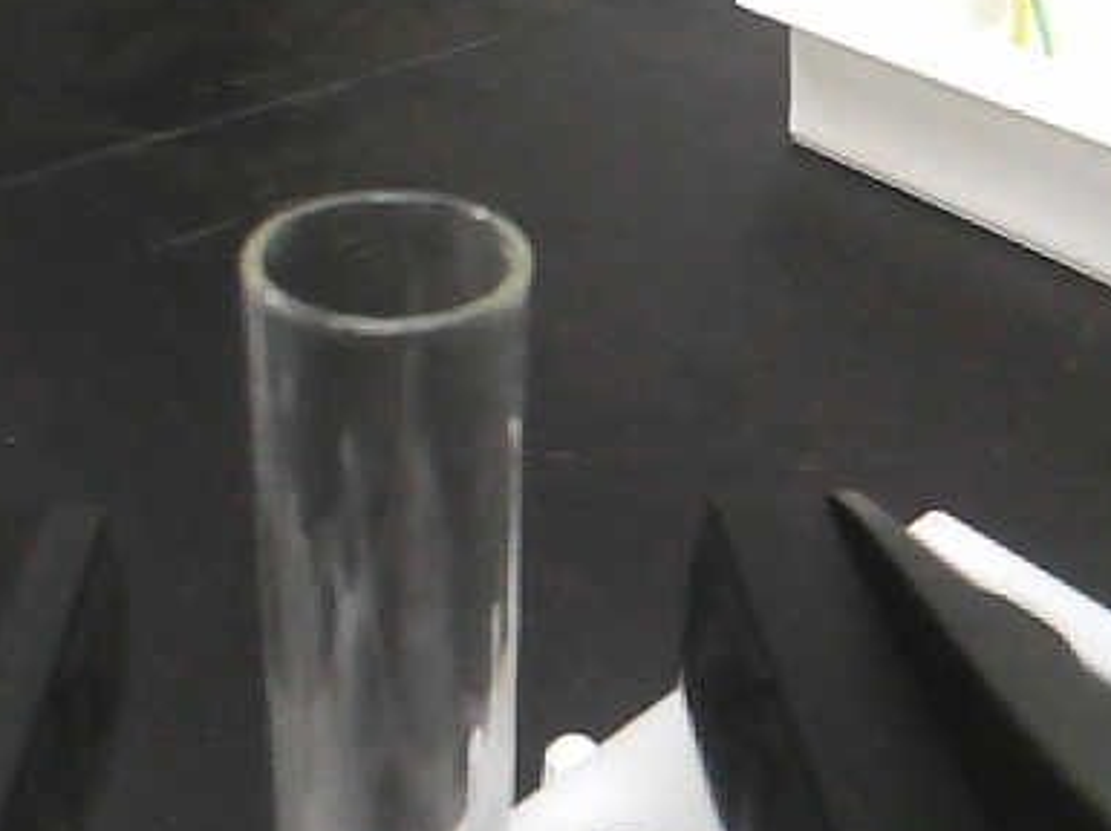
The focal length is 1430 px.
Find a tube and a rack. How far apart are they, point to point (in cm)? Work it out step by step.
Tube: at (382, 408), depth ≈ 10.8 cm
Rack: at (642, 797), depth ≈ 15.7 cm
Offset across the image ≈ 5.6 cm
Depth offset = 15.7 − 10.8 = 4.9 cm
Distance = √(offset across the image² + depth offset²) = √(5.6² + 4.9²) = 7.4 cm
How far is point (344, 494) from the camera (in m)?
0.11
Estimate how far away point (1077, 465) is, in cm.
38.1
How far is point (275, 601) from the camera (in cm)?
12.1
